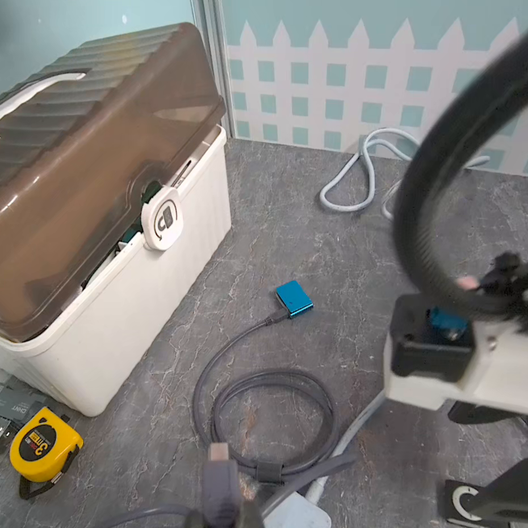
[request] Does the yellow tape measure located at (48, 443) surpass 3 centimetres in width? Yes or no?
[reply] Yes
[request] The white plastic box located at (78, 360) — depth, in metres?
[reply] 0.329 metres
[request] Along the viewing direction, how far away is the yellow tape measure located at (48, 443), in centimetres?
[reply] 35.6 centimetres
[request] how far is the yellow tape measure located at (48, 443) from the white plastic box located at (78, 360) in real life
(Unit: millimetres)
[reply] 89 millimetres
